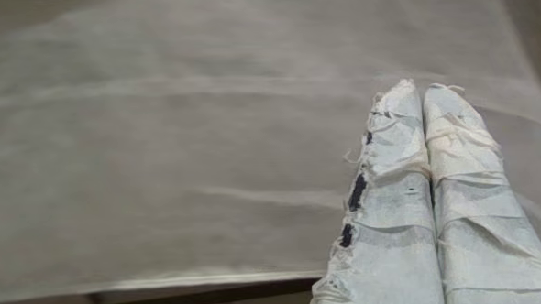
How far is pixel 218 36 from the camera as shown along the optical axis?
469 mm

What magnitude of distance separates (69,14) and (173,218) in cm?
17.3

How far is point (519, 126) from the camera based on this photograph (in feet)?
1.554

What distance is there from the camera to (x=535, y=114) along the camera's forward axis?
1.558 ft

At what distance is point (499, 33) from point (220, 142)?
9.45 inches

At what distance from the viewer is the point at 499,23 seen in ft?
1.505

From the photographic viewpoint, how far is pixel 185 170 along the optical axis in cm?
48.5

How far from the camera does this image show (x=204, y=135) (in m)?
0.482

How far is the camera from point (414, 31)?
0.459 metres

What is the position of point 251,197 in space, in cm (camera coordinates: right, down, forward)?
(-1.3, 3.6, 48.2)

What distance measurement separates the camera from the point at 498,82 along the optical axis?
0.466 metres

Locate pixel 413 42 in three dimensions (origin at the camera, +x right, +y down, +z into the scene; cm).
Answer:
(11.3, -8.7, 46.1)

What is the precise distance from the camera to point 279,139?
1.568 feet

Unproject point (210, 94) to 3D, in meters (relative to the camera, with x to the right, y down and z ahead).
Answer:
(-0.044, -0.044, 0.476)

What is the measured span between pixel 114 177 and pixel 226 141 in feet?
0.301

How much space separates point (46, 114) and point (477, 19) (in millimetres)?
348

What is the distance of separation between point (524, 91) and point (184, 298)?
1.837 ft

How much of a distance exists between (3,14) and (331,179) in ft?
0.922
